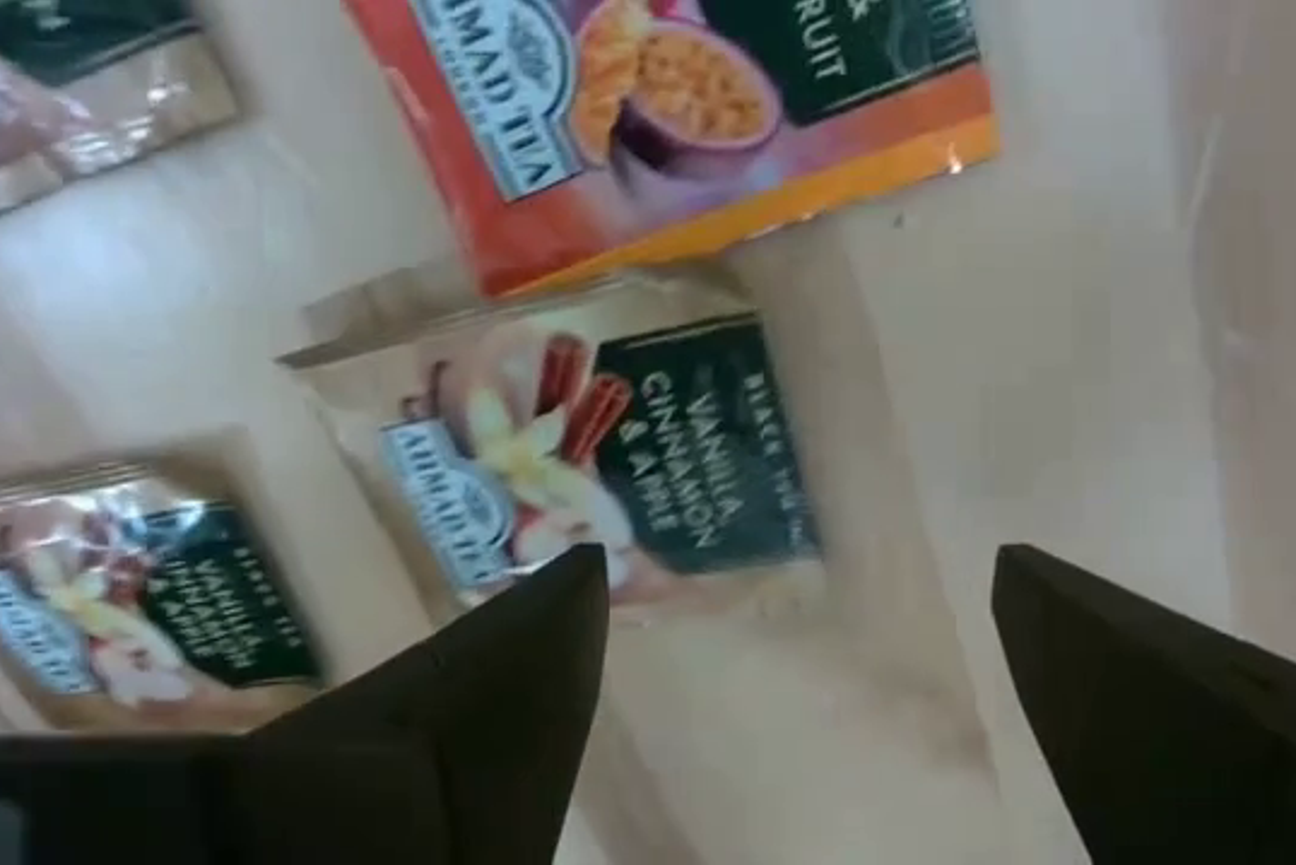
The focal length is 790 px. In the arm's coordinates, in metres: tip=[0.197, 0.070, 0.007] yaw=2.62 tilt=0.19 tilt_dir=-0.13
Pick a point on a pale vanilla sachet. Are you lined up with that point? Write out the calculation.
Pale vanilla sachet: at (576, 468)
Going straight down, the gripper lands at: (815, 487)
Error right in the picture ≈ -0.041 m
Error up in the picture ≈ 0.001 m
Picture right, in the arm's axes = (cos(yaw), sin(yaw)) = (cos(2.62), sin(2.62)) = (-0.867, 0.498)
Picture up, in the arm's axes = (-sin(yaw), cos(yaw)) = (-0.498, -0.867)
Move = error right × picture right + error up × picture up = -0.041 × (-0.867, 0.498) + 0.001 × (-0.498, -0.867) = (0.035, -0.021) m
Target = tip + move = (0.197, 0.070) + (0.035, -0.021) = (0.232, 0.049) m
Distance to move = √(0.035² + (-0.021)²) = 0.041 m
Lined up (within 0.02 m)? 0.041 ≥ 0.02, so no
